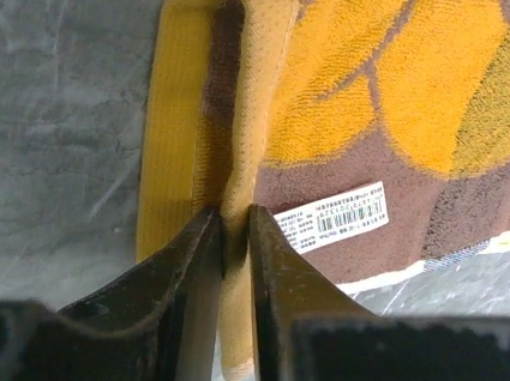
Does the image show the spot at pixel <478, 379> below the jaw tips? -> Yes.
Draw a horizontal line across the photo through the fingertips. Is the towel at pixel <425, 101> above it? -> Yes.
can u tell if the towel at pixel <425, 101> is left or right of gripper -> Right, I think.
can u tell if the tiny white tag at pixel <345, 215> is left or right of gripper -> Right, I think.
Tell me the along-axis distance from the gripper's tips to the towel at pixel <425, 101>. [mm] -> Around 50 millimetres forward.
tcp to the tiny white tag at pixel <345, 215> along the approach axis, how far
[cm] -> 2.0 centimetres more.
